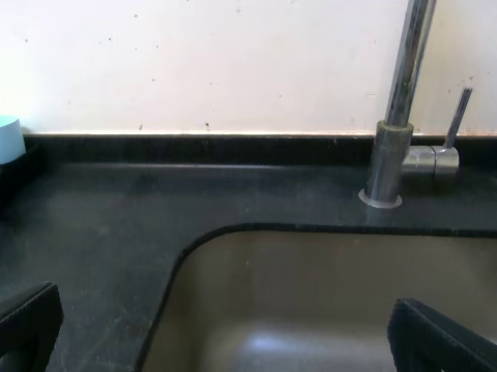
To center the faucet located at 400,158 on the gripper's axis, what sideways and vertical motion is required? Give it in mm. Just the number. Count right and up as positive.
+187, -70
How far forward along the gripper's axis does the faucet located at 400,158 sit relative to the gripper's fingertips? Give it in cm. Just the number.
27.7
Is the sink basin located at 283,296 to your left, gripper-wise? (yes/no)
No.
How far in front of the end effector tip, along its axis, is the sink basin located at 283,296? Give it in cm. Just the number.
22.5
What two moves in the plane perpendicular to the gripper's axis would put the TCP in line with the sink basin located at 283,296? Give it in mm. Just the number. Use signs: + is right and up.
+64, -226
